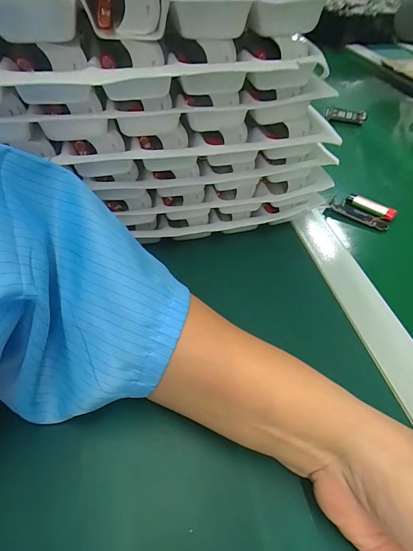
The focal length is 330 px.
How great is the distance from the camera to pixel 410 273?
0.890 meters

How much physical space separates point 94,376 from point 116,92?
17.0 cm

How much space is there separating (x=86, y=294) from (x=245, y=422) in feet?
0.364

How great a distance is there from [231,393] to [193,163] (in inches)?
6.91

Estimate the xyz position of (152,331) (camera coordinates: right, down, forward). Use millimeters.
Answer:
(-30, 30, 183)

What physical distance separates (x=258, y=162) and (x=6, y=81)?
0.596 feet

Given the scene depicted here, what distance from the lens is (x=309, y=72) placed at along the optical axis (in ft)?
0.741

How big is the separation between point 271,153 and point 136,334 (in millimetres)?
181

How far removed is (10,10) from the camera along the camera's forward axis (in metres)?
0.171

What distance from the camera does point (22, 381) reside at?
8.38 inches

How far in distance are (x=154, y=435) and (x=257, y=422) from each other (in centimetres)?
7.3

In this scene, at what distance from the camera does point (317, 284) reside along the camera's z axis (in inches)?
14.50

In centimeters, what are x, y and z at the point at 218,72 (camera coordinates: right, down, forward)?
(0.7, -12.3, 20.2)

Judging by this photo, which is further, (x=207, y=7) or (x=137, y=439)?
(x=137, y=439)

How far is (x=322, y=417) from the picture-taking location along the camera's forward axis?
6.30 inches

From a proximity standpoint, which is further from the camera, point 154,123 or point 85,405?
point 154,123

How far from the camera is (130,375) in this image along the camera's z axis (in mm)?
186

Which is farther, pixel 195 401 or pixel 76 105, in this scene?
pixel 76 105

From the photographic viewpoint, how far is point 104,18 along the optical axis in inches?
8.28

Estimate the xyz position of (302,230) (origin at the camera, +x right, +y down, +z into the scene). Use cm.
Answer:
(10.3, -4.8, 35.9)

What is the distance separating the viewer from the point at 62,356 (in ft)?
0.656
